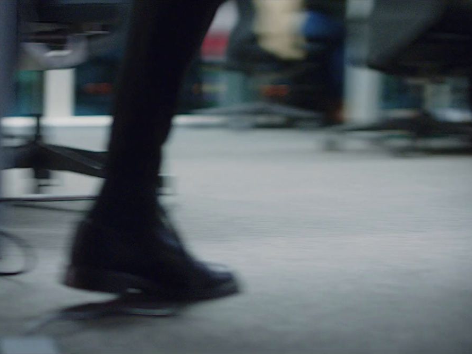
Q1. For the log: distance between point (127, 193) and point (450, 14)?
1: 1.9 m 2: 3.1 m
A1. 2

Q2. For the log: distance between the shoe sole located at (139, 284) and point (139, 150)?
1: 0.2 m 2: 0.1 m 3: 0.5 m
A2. 1

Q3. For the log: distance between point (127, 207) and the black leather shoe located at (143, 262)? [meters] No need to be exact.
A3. 0.1 m.

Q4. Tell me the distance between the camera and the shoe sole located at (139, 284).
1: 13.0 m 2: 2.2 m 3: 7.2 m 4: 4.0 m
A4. 2

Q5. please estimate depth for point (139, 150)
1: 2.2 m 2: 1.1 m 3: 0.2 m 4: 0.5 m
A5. 1

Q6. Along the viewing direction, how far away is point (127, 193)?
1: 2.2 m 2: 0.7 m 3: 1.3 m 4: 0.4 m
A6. 1

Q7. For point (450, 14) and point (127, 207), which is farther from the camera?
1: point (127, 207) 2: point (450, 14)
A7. 2

